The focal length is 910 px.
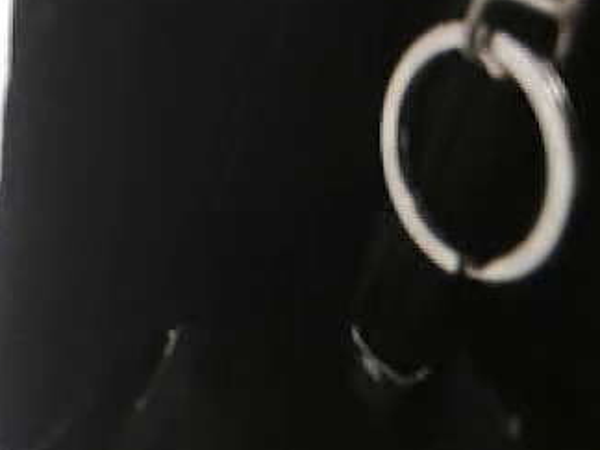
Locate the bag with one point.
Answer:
(204,15)

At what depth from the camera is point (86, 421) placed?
0.306 feet

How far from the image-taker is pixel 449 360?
0.101 metres

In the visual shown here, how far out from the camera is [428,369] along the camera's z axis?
0.333ft

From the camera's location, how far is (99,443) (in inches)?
3.51

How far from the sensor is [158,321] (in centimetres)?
12.8
